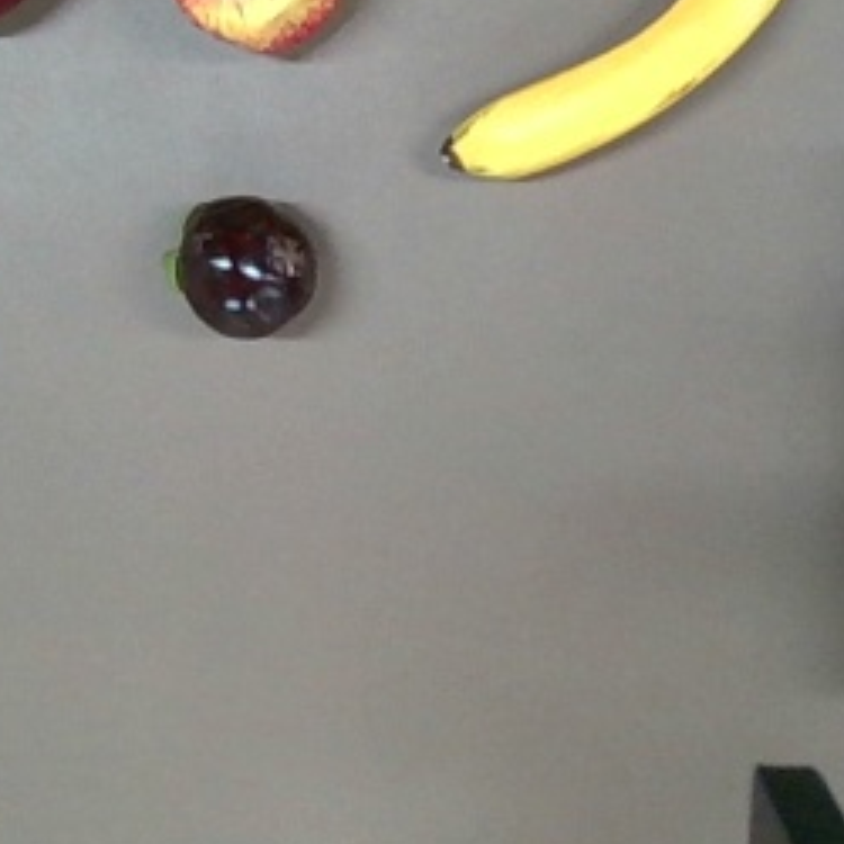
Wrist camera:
- To slide the dark fruit at column 244, row 265 away from the banana, which way should I push it, left or right, from the camera's view?
= left
- If the photo were read like a map with north at the top, which of the banana or the dark fruit at column 244, row 265 would be further south?
= the dark fruit
- Would pushing the dark fruit at column 244, row 265 to the left, as seen from the camera, move it toward the banana?
= no
- If the items were listed from top to bottom as they appear in the image, would the banana come before the dark fruit at column 244, row 265?
= yes
